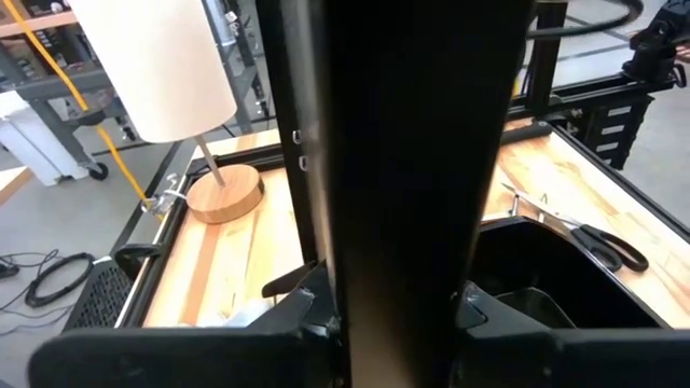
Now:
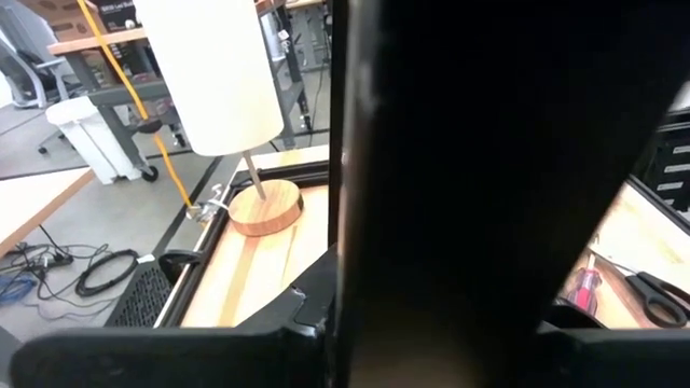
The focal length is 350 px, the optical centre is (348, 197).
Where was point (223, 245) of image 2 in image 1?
[183, 235]
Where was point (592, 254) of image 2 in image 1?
[541, 213]
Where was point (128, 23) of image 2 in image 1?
[55, 6]
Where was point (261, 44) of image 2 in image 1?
[205, 26]
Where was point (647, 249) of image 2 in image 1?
[589, 204]
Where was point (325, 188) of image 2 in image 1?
[283, 168]
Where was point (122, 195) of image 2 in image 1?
[68, 196]
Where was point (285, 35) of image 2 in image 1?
[232, 16]
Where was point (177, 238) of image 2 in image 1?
[135, 237]
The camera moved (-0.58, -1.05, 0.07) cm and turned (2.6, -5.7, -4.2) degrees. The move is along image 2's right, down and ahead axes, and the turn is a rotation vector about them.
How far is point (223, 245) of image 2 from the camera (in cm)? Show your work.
Same point in image 1: (183, 235)
Lens distortion: small
Without the rotation = (183, 235) rotated by (-2.6, 5.7, 4.2) degrees = (220, 239)
Disparity in y = 239 - 245 = -6 px, too small to triangulate
Estimated depth ≈ 66.4 cm
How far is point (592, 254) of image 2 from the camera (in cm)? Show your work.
Same point in image 1: (541, 213)
Lens distortion: small
Without the rotation = (541, 213) rotated by (-2.6, 5.7, 4.2) degrees = (588, 247)
Disparity in y = 247 - 254 = -7 px, too small to triangulate
Estimated depth ≈ 47.7 cm
